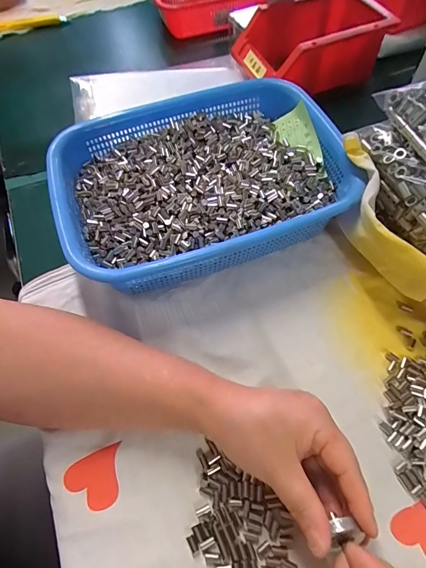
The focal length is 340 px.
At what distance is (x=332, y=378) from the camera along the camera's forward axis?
0.302m

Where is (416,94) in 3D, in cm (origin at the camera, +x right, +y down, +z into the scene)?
(17.1, -15.9, 28.7)

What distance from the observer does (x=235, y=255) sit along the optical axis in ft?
1.070

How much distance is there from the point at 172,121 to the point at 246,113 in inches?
3.56

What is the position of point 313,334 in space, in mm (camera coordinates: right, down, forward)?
(93, 47, 316)

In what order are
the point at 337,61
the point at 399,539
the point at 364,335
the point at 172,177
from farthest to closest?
the point at 337,61, the point at 172,177, the point at 364,335, the point at 399,539

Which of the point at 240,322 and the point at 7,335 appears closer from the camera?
the point at 7,335

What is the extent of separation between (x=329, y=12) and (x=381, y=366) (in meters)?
0.491

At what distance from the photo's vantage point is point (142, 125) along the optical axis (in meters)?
0.383

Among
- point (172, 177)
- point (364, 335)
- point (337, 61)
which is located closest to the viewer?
point (364, 335)

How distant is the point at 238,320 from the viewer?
0.326 meters

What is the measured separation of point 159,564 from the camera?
24.4 cm

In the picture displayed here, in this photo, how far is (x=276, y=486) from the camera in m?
0.218

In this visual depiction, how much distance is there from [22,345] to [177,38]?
58.6 centimetres

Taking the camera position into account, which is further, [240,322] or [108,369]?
[240,322]

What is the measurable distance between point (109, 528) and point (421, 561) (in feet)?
0.735

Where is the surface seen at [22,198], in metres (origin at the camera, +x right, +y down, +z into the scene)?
(-0.240, -0.108, 0.430)

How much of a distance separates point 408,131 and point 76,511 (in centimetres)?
40.4

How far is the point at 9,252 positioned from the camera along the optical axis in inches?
48.47

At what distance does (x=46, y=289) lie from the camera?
0.346 meters

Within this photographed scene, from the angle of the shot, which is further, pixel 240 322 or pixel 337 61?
pixel 337 61

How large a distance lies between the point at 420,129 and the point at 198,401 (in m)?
0.277

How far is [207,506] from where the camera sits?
258 mm
